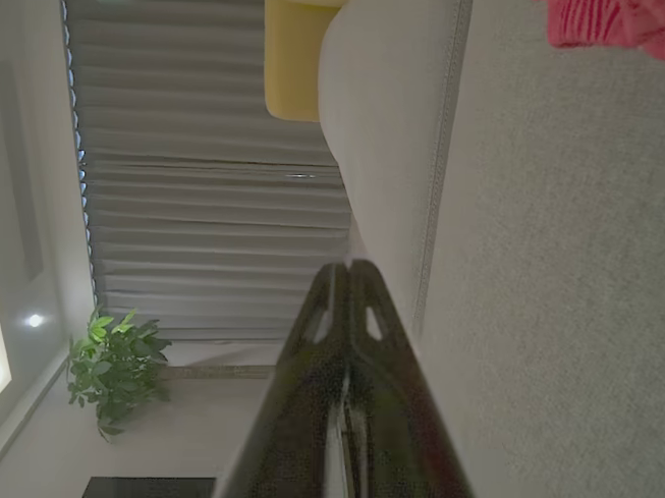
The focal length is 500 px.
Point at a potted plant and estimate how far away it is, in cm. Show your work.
Location: (118, 357)
Edge pixels: (114, 435), (121, 318)
Apparent span = sqrt((121 - 114)**2 + (435 - 318)**2) = 117 px
True span ~ 77.7 cm
Distance from the camera = focal length * true span / apparent span = 500 * 77.7 / 117 = 332.1 cm
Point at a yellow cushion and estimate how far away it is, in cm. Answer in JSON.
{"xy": [294, 21], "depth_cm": 260.7}
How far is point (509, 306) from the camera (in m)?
0.25
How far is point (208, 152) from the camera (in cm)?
368.5
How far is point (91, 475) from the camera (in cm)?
289.8
